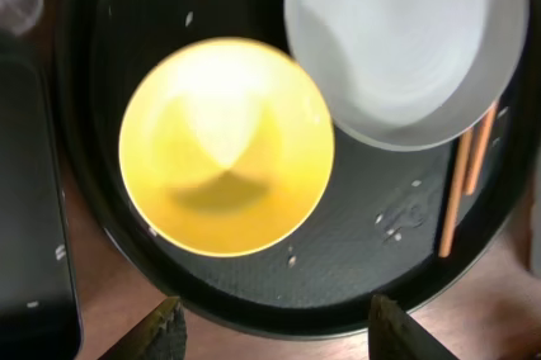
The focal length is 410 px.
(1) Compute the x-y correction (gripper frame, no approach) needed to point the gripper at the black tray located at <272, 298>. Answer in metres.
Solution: left: 0.005, down: 0.143
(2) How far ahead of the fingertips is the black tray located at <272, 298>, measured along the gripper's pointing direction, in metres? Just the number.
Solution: 0.160
